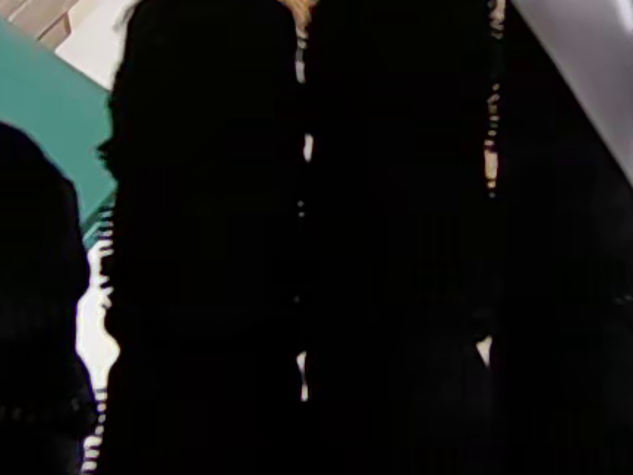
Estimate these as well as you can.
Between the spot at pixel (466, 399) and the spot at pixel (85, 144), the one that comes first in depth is the spot at pixel (466, 399).
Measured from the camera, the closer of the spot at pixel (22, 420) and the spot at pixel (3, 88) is the spot at pixel (22, 420).
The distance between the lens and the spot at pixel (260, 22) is 9.1 cm.
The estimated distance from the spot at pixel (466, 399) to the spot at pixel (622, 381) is 2.1 cm.
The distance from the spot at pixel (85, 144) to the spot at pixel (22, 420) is 26.5 cm.
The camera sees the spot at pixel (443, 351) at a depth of 8.8 cm.
